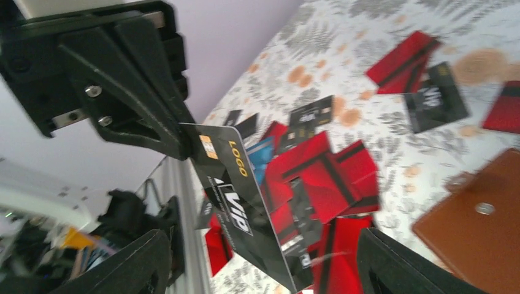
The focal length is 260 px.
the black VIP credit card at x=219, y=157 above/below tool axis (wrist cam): up: 0.019 m
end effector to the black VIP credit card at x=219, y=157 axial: 0.030 m
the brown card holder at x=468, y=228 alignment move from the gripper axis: right: 0.159 m / down: 0.072 m
